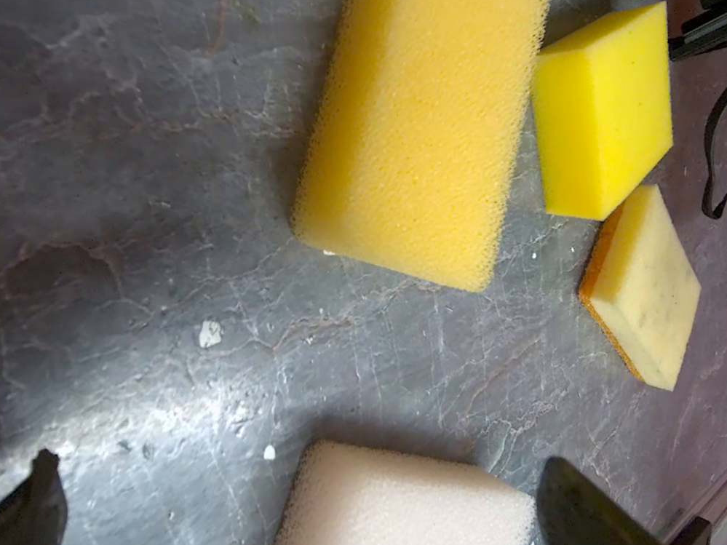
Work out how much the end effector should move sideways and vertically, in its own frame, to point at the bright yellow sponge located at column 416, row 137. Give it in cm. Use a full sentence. In the tool frame, pointing the fingers straight at the bright yellow sponge located at column 416, row 137 calls for a shift of 3.4 centimetres to the right and 4.2 centimetres up.
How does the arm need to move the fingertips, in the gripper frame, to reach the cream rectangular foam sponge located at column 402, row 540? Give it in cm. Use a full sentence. The TCP reaches the cream rectangular foam sponge located at column 402, row 540 after a tool-frame translation of 3.2 centimetres to the right, 6.7 centimetres down and 3.2 centimetres forward.
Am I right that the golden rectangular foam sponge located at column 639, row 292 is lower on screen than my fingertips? No.
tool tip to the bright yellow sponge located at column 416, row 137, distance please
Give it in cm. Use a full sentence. From the fingertips, the distance to the bright yellow sponge located at column 416, row 137 comes to 9.0 centimetres.
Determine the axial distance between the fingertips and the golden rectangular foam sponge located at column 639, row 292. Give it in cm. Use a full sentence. The gripper's remaining advance to be level with the golden rectangular foam sponge located at column 639, row 292 is 15.1 centimetres.
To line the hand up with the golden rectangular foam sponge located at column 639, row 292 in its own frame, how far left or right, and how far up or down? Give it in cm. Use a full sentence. Aligning the claw with the golden rectangular foam sponge located at column 639, row 292 in the gripper frame takes 18.2 centimetres to the right and 6.6 centimetres down.
